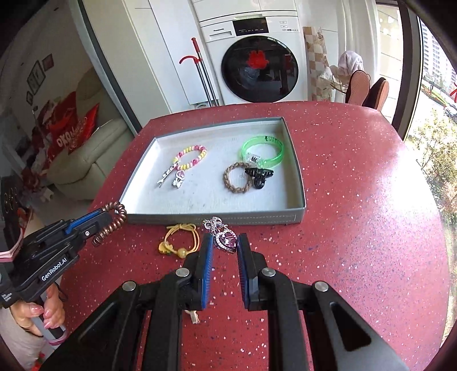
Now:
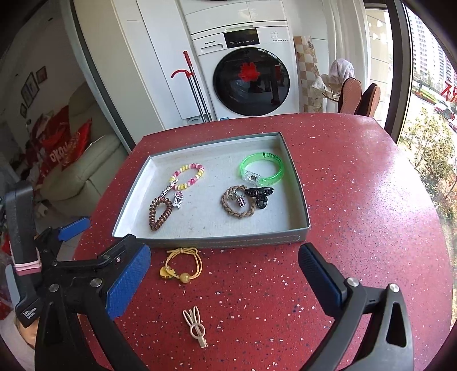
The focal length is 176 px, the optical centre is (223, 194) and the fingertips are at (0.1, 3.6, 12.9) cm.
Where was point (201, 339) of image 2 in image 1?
[193, 314]
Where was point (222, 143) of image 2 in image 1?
[226, 126]
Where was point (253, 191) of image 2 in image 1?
[253, 171]
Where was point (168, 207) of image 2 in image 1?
[170, 186]
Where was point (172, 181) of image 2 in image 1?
[175, 161]
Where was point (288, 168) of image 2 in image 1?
[288, 152]
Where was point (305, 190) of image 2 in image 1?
[304, 174]
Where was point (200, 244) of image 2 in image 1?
[199, 220]
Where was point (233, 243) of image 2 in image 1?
[230, 220]
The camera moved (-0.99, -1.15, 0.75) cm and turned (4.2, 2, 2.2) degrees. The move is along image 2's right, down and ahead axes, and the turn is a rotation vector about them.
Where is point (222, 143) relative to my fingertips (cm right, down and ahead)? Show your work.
Same point in image 1: (226, 126)
Lens distortion: small
Corrected for the turn = (226, 126) rotated by (-4.2, -2, -2.2) degrees = (218, 140)
Shift in x = 218 - 222 = -4 px, too small to triangulate
Estimated depth ≈ 34.3 cm
Right of the camera ≈ -0.3 cm
Down from the camera ≈ -10.3 cm
Offset = (right, down, depth) - fingertips = (-0.3, -10.3, 34.3) - (0.1, 3.6, 12.9) = (-0.4, -13.9, 21.4) cm
Between the fingers? no
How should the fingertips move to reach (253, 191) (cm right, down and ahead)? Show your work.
Same point in image 1: (253, 171)
Lens distortion: small
Corrected for the turn = (253, 171) rotated by (-4.2, -2, -2.2) degrees = (246, 183)
Shift in y = 183 - 191 = -8 px, too small to triangulate
Estimated depth ≈ 25.5 cm
Right of the camera = (x - centre x) * depth / focal length = (253 - 223) * 25.5 / 176 = 4.3 cm
Down from the camera = (y - centre y) * depth / focal length = (191 - 194) * 25.5 / 176 = -0.4 cm
Offset = (right, down, depth) - fingertips = (4.3, -0.4, 25.5) - (0.1, 3.6, 12.9) = (4.2, -4.0, 12.6) cm
Between the fingers? no
